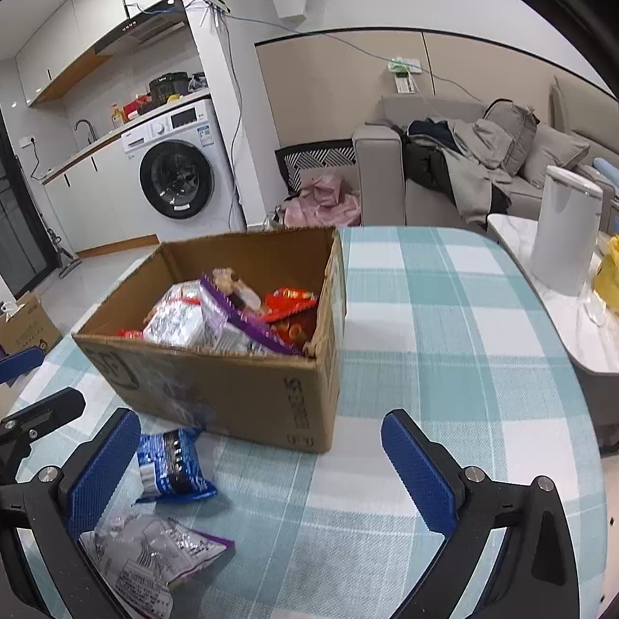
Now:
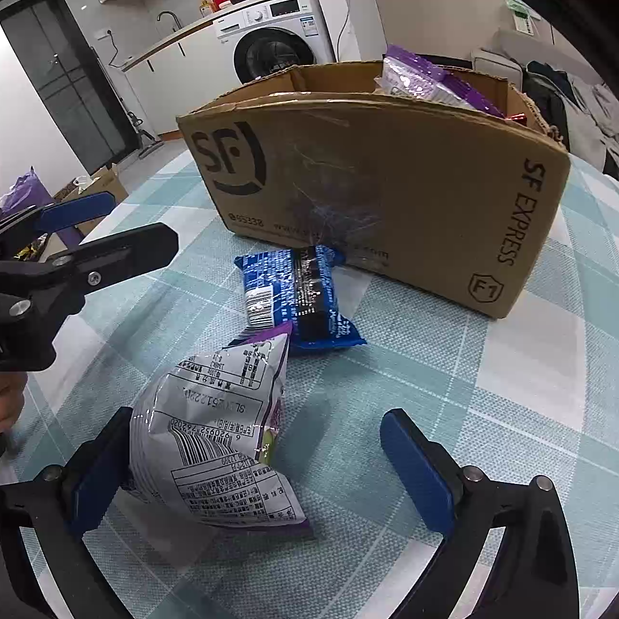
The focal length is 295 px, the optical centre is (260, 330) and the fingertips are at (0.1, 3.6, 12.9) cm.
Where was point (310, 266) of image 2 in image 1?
[175, 448]
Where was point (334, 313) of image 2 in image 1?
[193, 478]
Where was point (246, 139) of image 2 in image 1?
[118, 361]
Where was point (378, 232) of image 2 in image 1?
[218, 416]
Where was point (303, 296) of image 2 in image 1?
[173, 470]
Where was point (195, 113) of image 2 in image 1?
[83, 336]
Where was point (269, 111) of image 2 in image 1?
[125, 351]
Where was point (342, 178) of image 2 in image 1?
[181, 391]
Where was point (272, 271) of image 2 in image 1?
[153, 452]
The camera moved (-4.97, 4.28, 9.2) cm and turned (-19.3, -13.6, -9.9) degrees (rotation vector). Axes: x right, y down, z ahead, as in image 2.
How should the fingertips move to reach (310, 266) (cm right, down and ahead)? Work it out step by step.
Same point in image 1: (175, 448)
Lens distortion: too large to triangulate
Depth ~ 15.8 cm
Right of the camera = (x - centre x) * depth / focal length = (310 - 260) * 15.8 / 295 = 2.7 cm
Down from the camera = (y - centre y) * depth / focal length = (266 - 330) * 15.8 / 295 = -3.4 cm
Offset = (right, down, depth) - fingertips = (2.7, -3.4, 15.8) - (0.1, 3.6, 12.9) = (2.6, -7.0, 2.9) cm
Is that point where the fingertips would close? no
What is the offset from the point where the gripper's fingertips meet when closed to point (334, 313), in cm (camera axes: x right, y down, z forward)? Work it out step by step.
Same point in image 1: (193, 478)
Lens distortion: too large to triangulate
Depth ~ 14.5 cm
Right of the camera = (x - centre x) * depth / focal length = (334 - 260) * 14.5 / 295 = 3.6 cm
Down from the camera = (y - centre y) * depth / focal length = (313 - 330) * 14.5 / 295 = -0.8 cm
Offset = (right, down, depth) - fingertips = (3.6, -0.8, 14.5) - (0.1, 3.6, 12.9) = (3.5, -4.4, 1.6) cm
Is that point where the fingertips would close? no
